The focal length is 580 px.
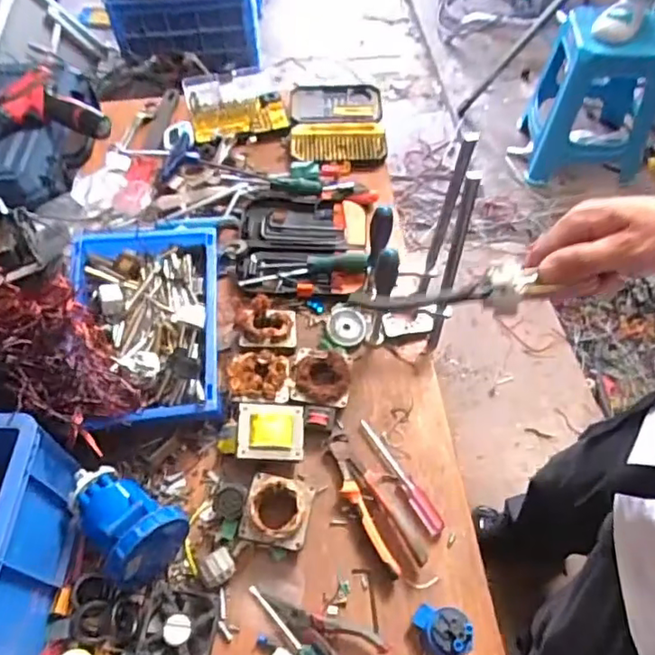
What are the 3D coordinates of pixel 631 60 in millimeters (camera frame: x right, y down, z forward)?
(1066, -934, 2026)

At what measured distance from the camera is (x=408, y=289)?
944 millimetres

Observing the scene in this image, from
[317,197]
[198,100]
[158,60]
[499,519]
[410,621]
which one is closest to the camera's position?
[410,621]

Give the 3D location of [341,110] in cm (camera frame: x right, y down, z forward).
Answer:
(3.0, -46.0, 122.7)

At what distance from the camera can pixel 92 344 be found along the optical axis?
0.795m

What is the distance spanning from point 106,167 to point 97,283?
31.6cm

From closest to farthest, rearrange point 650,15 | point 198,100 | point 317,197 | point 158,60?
point 317,197 → point 198,100 → point 650,15 → point 158,60

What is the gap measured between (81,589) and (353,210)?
0.717 m

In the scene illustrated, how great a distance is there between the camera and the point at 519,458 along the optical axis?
152.5 centimetres

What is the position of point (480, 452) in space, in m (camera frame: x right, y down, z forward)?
(0.406, 0.332, 1.537)

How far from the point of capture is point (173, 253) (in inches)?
35.35

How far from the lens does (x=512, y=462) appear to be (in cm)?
152.1

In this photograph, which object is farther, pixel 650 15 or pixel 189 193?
pixel 650 15

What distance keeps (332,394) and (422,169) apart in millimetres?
1716

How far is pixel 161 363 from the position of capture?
78.8 centimetres

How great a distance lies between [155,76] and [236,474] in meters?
2.214

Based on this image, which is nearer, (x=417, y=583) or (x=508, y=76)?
(x=417, y=583)

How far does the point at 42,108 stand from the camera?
102.0 cm

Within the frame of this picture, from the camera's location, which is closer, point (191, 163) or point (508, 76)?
point (191, 163)

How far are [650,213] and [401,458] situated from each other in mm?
508

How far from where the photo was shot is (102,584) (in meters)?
0.700

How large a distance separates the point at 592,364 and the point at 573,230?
4.995ft

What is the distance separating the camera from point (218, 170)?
1112 mm
